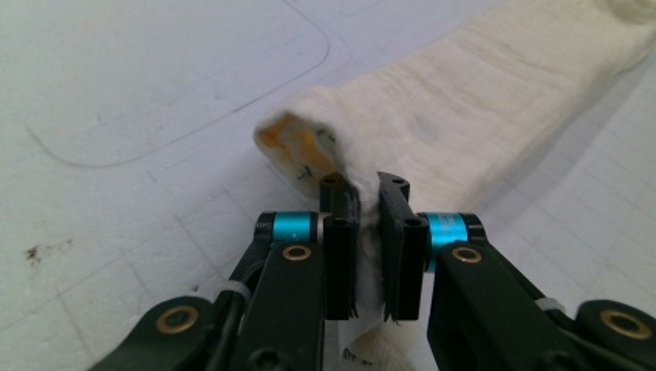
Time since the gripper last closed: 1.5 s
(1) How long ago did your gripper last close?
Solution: 1.5 s ago
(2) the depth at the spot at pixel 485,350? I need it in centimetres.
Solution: 5.3 cm
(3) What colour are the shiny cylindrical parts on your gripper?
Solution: Bright blue
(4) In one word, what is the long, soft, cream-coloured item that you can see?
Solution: Cloth
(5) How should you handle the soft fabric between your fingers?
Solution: Keep a gentle but firm grip on its edge and move slowly so it doesn't slip or snag.
